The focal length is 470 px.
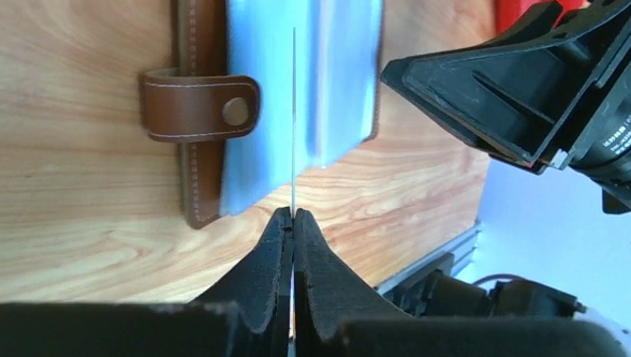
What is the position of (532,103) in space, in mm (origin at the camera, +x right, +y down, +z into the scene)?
(111, -39, 240)

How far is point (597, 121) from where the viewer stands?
0.792ft

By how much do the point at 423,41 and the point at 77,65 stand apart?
0.282 meters

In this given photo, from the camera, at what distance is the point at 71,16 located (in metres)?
0.123

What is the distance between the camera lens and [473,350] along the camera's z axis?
0.032 meters

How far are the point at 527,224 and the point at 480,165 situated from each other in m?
0.171

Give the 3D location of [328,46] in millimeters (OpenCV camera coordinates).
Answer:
(6, -63, 219)

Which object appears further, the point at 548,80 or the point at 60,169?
the point at 548,80

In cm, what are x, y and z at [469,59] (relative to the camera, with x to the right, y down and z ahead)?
(7.7, -6.0, 23.4)

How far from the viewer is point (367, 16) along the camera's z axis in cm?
24.6

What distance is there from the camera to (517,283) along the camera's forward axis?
49.1cm

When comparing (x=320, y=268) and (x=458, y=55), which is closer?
(x=320, y=268)

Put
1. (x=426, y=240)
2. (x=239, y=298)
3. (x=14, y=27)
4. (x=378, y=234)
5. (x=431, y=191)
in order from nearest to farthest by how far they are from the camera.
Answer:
(x=239, y=298)
(x=14, y=27)
(x=378, y=234)
(x=431, y=191)
(x=426, y=240)

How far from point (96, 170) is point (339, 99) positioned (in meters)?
0.133

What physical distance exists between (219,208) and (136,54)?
0.217 ft

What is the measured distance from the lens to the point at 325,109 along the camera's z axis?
0.760 ft

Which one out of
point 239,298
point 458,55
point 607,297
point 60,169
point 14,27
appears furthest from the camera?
point 607,297

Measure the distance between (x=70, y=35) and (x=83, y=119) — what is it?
0.080 feet

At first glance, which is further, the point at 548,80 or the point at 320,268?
the point at 548,80

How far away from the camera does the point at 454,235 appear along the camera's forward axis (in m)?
0.642

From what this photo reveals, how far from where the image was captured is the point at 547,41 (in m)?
0.233

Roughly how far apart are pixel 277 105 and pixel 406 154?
217mm

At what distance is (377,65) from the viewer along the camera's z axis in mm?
272
